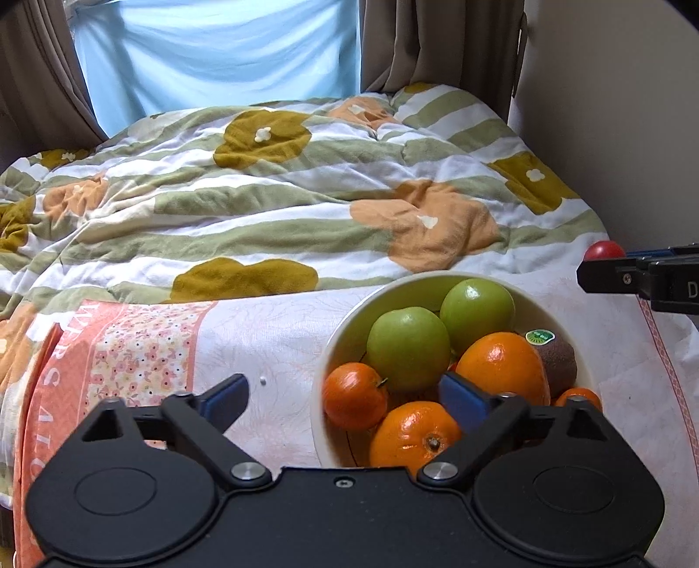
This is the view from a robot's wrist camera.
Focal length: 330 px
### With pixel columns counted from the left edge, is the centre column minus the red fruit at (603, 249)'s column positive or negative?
negative

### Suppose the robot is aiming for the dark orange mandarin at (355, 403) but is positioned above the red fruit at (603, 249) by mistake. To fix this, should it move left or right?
left

